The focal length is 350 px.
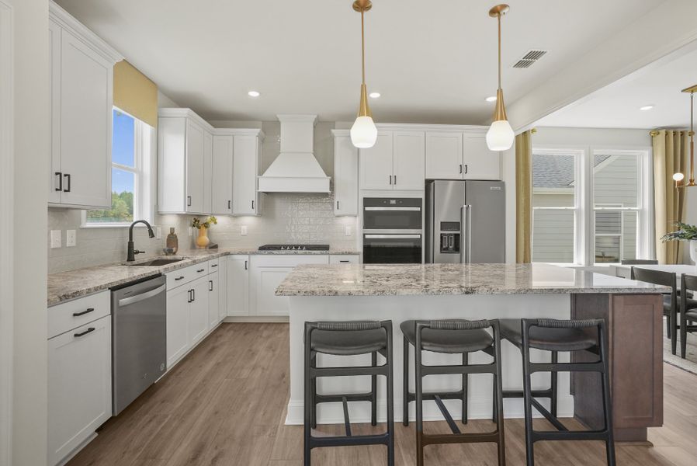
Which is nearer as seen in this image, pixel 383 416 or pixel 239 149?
pixel 383 416

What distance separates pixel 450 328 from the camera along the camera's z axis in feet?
5.25

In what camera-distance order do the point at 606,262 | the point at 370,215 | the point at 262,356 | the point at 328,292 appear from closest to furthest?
the point at 328,292, the point at 262,356, the point at 370,215, the point at 606,262

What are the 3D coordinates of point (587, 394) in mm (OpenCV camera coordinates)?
(1410, 952, 2096)

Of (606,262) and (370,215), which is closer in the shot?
(370,215)

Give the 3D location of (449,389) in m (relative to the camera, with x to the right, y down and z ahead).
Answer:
(0.63, 0.98, 2.21)

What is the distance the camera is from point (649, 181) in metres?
5.26

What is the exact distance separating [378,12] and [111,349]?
272 centimetres

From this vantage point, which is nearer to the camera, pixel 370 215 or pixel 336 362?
pixel 336 362

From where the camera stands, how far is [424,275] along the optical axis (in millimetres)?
2219

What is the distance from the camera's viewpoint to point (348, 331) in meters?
1.69

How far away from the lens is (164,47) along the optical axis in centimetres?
291

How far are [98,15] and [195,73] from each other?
0.97 metres

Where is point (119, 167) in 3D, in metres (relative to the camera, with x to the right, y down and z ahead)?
(-2.07, -0.60, 3.22)

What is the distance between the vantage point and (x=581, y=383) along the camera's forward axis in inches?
84.0

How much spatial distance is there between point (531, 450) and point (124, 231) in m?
3.39

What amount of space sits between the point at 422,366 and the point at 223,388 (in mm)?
1694

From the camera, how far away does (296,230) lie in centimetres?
493

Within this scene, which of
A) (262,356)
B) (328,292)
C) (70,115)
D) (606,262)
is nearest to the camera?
(328,292)

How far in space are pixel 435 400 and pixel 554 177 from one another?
14.8 feet

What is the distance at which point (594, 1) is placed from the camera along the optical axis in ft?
7.57

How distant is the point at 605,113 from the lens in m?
4.54

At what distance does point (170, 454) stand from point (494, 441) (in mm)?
1642
